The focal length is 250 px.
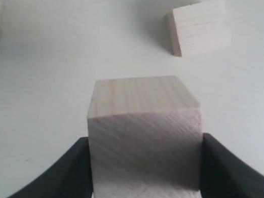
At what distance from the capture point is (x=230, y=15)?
0.223 metres

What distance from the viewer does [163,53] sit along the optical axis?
23.1 centimetres

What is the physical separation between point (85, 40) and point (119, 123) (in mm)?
146

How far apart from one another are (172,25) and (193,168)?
5.13 inches

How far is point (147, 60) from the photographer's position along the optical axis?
0.764 ft

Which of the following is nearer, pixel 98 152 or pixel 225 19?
pixel 98 152

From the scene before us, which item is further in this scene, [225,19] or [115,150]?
[225,19]

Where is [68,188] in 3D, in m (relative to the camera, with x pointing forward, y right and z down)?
(0.088, -0.021, 0.030)

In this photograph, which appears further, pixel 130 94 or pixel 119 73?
pixel 119 73

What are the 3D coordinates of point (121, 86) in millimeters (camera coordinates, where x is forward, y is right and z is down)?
(140, -6, -7)

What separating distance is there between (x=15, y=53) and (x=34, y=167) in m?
0.113

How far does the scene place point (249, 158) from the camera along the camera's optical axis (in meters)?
0.254

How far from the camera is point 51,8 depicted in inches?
8.75

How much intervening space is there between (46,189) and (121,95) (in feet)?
0.186

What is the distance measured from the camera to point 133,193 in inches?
3.23

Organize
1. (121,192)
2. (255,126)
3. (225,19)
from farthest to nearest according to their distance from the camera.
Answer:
(255,126) → (225,19) → (121,192)

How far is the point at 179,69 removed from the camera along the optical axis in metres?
0.235

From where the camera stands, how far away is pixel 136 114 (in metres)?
0.103

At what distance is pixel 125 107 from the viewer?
0.108m

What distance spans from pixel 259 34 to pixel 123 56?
129 millimetres

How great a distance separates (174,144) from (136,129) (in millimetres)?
18

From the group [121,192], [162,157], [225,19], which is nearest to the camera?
[121,192]

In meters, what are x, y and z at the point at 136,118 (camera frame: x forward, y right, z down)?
(0.103, 0.002, 0.008)
